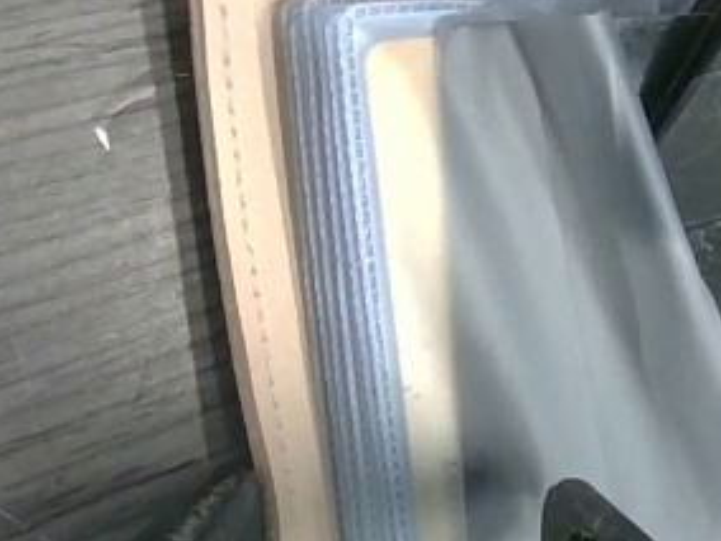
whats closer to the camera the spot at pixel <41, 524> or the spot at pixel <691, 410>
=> The spot at pixel <41, 524> is nearer the lens.
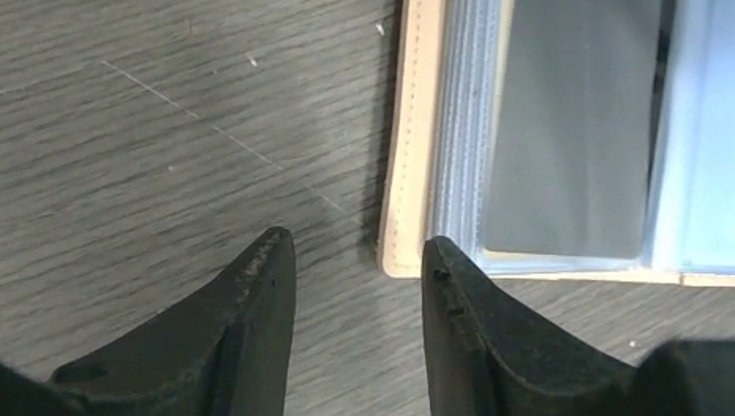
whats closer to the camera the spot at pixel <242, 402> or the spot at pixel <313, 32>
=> The spot at pixel <242, 402> is nearer the lens.
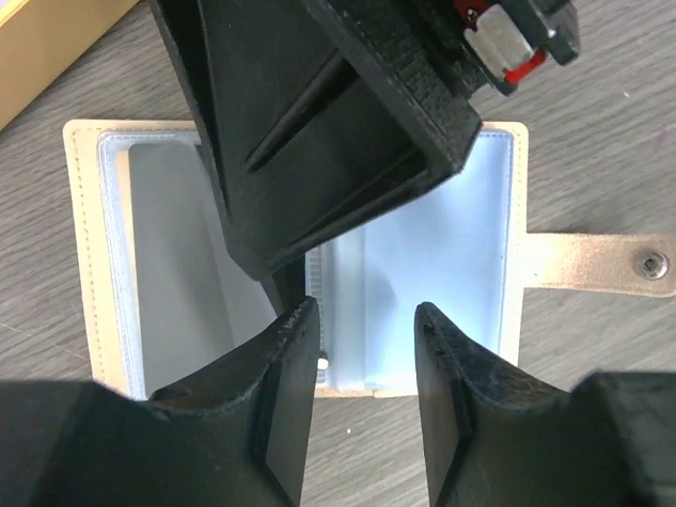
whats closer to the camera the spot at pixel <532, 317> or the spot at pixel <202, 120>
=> The spot at pixel <202, 120> is nearer the lens.
